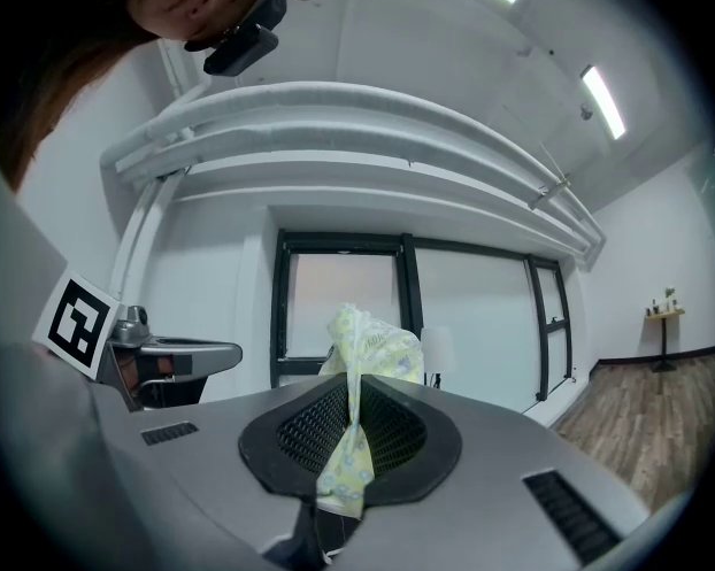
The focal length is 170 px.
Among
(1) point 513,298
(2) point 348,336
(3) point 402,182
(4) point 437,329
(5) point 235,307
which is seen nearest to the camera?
(2) point 348,336

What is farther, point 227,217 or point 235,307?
point 227,217

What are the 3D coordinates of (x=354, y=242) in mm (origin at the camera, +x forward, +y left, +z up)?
(1174, 20, 293)

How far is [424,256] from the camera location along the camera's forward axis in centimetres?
132.6

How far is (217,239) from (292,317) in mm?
631

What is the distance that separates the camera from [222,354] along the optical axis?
144 mm

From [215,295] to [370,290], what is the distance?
0.908 meters

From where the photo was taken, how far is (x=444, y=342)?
603mm

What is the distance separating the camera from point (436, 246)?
1338 mm

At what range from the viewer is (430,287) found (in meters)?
1.262

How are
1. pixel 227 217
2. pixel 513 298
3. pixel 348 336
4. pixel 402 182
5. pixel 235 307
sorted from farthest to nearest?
pixel 513 298 → pixel 402 182 → pixel 227 217 → pixel 235 307 → pixel 348 336

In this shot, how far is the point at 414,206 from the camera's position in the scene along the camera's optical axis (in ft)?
3.349

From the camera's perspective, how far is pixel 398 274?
1212mm

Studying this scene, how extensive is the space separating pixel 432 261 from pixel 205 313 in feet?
5.049

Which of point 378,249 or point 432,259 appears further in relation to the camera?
point 432,259

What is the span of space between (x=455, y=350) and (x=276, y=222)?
1.555m

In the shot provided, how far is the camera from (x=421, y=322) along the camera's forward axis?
1.087 meters

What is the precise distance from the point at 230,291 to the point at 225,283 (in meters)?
0.052

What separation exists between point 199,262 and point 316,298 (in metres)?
0.714

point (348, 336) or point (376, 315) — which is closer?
point (348, 336)

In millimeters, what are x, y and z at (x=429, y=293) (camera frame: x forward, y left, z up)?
(1246, -539, -60)

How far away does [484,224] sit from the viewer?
1.117 metres

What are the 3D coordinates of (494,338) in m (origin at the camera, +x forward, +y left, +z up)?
(1.244, -1.197, -0.455)
